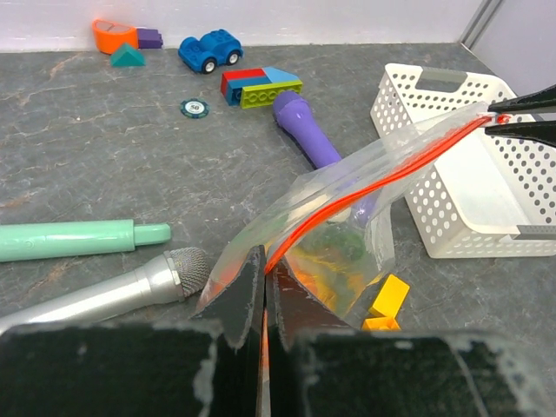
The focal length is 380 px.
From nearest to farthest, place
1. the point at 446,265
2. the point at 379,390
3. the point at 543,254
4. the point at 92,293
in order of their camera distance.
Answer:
1. the point at 379,390
2. the point at 92,293
3. the point at 446,265
4. the point at 543,254

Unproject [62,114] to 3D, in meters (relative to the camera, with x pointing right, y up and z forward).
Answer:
(-0.276, 0.121, 0.474)

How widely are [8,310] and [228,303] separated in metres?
0.333

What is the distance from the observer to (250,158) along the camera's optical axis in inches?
19.46

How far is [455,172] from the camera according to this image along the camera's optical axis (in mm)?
561

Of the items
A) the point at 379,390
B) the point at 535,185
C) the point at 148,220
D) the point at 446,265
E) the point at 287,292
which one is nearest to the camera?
the point at 379,390

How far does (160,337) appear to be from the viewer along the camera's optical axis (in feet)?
0.109

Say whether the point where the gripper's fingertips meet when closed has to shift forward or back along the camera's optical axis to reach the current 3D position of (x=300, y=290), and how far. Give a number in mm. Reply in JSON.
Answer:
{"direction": "back", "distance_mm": 49}

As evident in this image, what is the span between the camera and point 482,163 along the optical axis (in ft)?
1.931

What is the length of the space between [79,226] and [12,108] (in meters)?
0.231

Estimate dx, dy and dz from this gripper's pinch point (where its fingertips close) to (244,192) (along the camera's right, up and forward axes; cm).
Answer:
(-3.7, 3.9, 30.9)

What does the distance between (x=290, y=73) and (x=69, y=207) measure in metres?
0.408

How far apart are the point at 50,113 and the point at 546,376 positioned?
648 mm

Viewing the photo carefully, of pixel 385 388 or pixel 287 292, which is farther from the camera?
pixel 287 292

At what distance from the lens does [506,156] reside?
0.572 meters

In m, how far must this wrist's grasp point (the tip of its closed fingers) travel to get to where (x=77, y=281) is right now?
0.281

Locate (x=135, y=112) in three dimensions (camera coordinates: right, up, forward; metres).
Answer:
(-0.193, 0.129, 0.502)

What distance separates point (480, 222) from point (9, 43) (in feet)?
2.335

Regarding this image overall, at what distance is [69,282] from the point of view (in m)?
0.351

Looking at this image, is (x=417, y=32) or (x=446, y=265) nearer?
(x=446, y=265)

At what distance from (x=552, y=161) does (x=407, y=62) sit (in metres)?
0.345

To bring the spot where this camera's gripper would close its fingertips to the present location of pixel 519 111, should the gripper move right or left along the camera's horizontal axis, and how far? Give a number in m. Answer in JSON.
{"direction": "right", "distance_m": 0.149}

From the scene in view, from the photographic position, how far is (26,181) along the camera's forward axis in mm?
406

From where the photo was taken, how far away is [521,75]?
2.544 ft

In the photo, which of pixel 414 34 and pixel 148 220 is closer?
pixel 148 220

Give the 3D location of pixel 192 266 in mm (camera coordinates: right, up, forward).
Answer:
(-78, -52, 339)

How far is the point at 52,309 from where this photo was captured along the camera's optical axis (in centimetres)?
30.4
